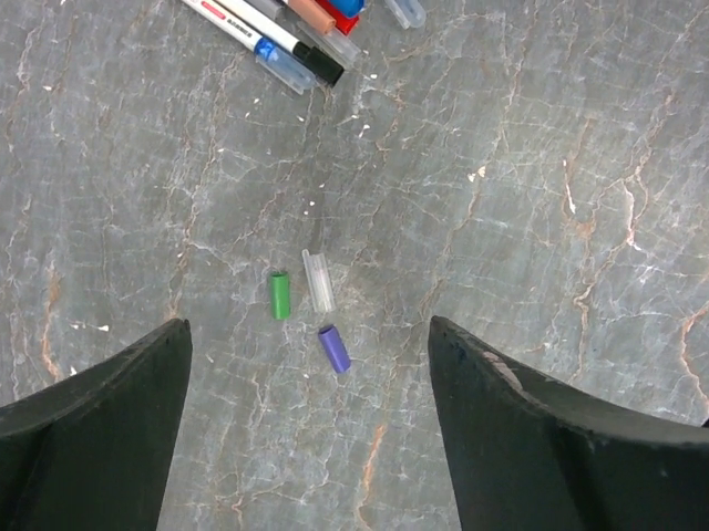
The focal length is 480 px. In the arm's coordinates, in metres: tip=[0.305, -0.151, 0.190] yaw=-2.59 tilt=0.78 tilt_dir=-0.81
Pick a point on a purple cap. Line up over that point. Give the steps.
Purple cap: pixel (331, 342)
Going straight down, the gripper lands at: (362, 261)
Gap right in the picture ≈ -0.019 m
Gap up in the picture ≈ -0.054 m
Picture right, in the arm's axes = (cos(yaw), sin(yaw)) = (cos(-2.59), sin(-2.59)) = (-0.852, -0.524)
Picture up, in the arm's axes = (-sin(yaw), cos(yaw)) = (0.524, -0.852)
Move = gap right × picture right + gap up × picture up = -0.019 × (-0.852, -0.524) + (-0.054) × (0.524, -0.852) = (-0.012, 0.056) m
New position = tip + move = (0.305, -0.151) + (-0.012, 0.056) = (0.293, -0.095) m
Distance to move = √((-0.012)² + 0.056²) = 0.057 m
Lined up before moving (within 0.02 m)? 0.057 ≥ 0.02, so no
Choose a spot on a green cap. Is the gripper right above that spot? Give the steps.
Green cap: pixel (278, 281)
Going straight down, the gripper lands at: (362, 261)
Gap right in the picture ≈ -0.055 m
Gap up in the picture ≈ -0.013 m
Picture right, in the arm's axes = (cos(yaw), sin(yaw)) = (cos(-2.59), sin(-2.59)) = (-0.852, -0.524)
Picture up, in the arm's axes = (-sin(yaw), cos(yaw)) = (0.524, -0.852)
Move = gap right × picture right + gap up × picture up = -0.055 × (-0.852, -0.524) + (-0.013) × (0.524, -0.852) = (0.040, 0.040) m
New position = tip + move = (0.305, -0.151) + (0.040, 0.040) = (0.345, -0.111) m
Distance to move = √(0.040² + 0.040²) = 0.057 m
Lined up (within 0.02 m)? 0.057 ≥ 0.02, so no
